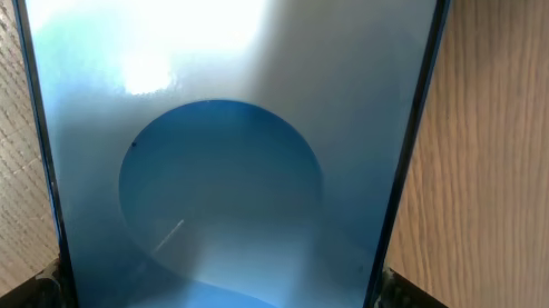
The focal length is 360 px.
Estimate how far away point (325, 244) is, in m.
0.082
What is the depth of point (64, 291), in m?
0.093
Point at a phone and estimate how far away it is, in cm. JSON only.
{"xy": [228, 72], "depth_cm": 6.8}
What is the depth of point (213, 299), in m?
0.090
